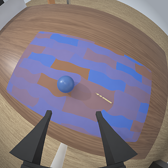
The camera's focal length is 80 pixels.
Operator: Horizontal and vertical move so the jaws point at the ball?
A: right by 25 mm; up by 10 mm
B: left by 25 mm; up by 10 mm
Robot: B
Operator: Please estimate the fingertips' distance from the drill bit.
A: 168 mm
B: 331 mm
Robot: A
Operator: Give the along-axis distance from the fingertip plane to the ball.
A: 68 mm
B: 106 mm
Robot: B
